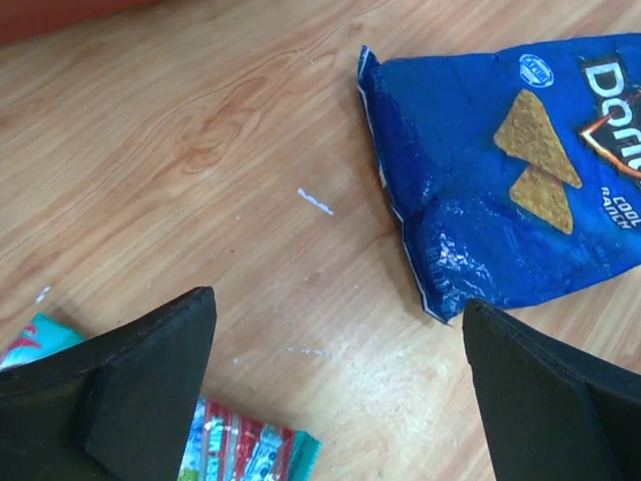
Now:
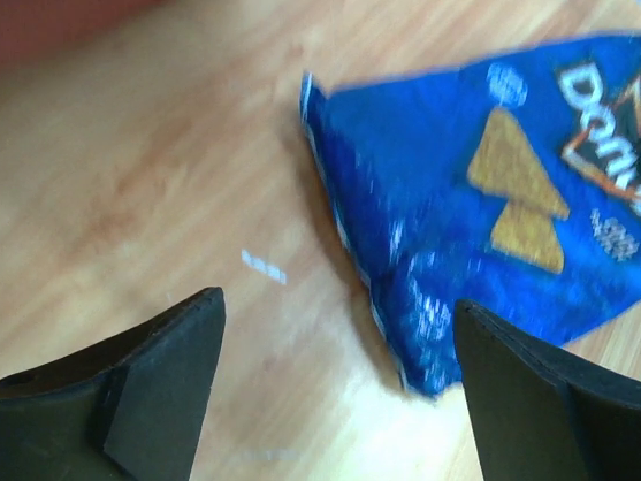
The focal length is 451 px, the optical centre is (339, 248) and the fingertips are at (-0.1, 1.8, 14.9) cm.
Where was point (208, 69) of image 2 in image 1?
[282, 37]
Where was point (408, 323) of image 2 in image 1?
[432, 253]
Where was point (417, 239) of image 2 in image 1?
[445, 189]
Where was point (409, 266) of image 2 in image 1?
[437, 209]
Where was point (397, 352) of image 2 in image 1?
[421, 278]
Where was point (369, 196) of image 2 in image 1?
[409, 150]
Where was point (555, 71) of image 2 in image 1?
[582, 63]
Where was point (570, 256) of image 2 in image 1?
[579, 221]
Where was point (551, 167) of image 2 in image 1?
[569, 144]
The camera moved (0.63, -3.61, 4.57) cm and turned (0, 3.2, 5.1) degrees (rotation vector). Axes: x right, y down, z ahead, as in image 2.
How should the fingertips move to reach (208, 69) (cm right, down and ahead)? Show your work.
Same point in image 1: (282, 37)
Lens distortion: small
Without the rotation = (282, 37) rotated by (0, -3.2, -5.1) degrees = (237, 42)
Parallax in x = 237 - 208 = 29 px
Pixels from centre = 237 - 339 = -102 px
Depth = (focal length * move right - pixels from centre * move ahead) / parallax = (451 * 0.63 - (-102) * 4.57) / 29 = (284.13 - (-466.14)) / 29 = 750.27 / 29 = 25.9 cm
Right of the camera = (x - centre x) * depth / focal length = (208 - 339) * 25.9 / 451 = -7.5 cm
Down from the camera = (y - centre y) * depth / focal length = (69 - 248) * 25.9 / 451 = -10.3 cm
Offset = (right, down, depth) - fingertips = (-7.5, -10.3, 25.9) - (-0.1, 1.8, 14.9) = (-7.4, -12.1, 11.0) cm
Between the fingers? no
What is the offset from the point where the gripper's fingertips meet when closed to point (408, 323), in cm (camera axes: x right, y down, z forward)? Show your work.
Same point in image 1: (432, 253)
Lens distortion: small
Without the rotation = (432, 253) rotated by (0, -3.2, -5.1) degrees = (406, 246)
Parallax in y = 246 - 323 = -77 px
Pixels from centre = 246 - 248 = -2 px
Depth = (focal length * move down - pixels from centre * move ahead) / parallax = (451 * (-3.61) - (-2) * 4.57) / (-77) = (-1628.11 - (-9.14)) / (-77) = -1618.97 / (-77) = 21.0 cm
Right of the camera = (x - centre x) * depth / focal length = (408 - 339) * 21.0 / 451 = 3.2 cm
Down from the camera = (y - centre y) * depth / focal length = (323 - 248) * 21.0 / 451 = 3.5 cm
Offset = (right, down, depth) - fingertips = (3.2, 3.5, 21.0) - (-0.1, 1.8, 14.9) = (3.3, 1.7, 6.1) cm
Between the fingers? no
